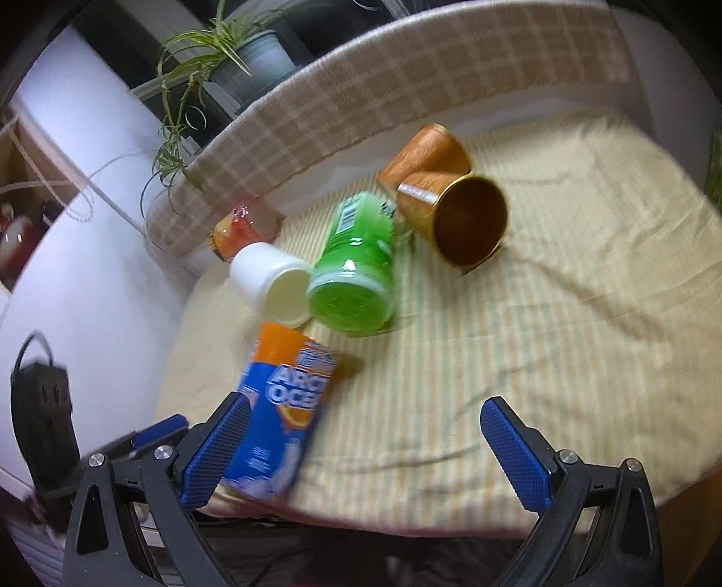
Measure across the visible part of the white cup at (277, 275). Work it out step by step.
True size: about 6.1 cm
Endpoints: (258, 314), (288, 253)
Apparent size = sqrt((288 - 258)^2 + (314 - 253)^2) = 68 px
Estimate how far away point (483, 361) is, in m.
0.164
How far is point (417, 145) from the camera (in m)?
0.235
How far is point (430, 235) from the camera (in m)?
0.178
